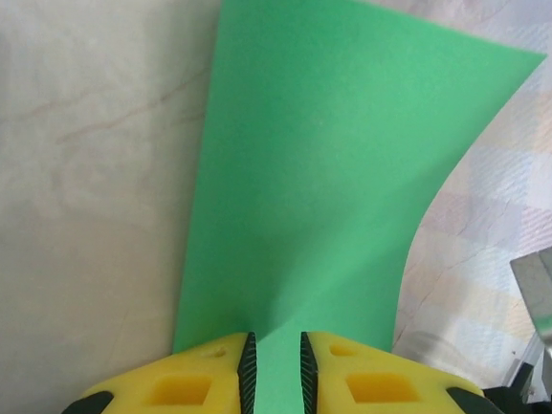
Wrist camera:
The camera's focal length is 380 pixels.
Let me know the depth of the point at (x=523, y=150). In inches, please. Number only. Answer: 9.6
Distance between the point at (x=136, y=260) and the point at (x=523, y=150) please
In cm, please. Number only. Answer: 26.1
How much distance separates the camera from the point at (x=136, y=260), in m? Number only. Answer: 0.069
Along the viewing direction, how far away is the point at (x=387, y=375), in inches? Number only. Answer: 2.7
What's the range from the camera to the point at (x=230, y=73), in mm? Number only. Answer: 74
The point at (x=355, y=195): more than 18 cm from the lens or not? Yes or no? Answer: no
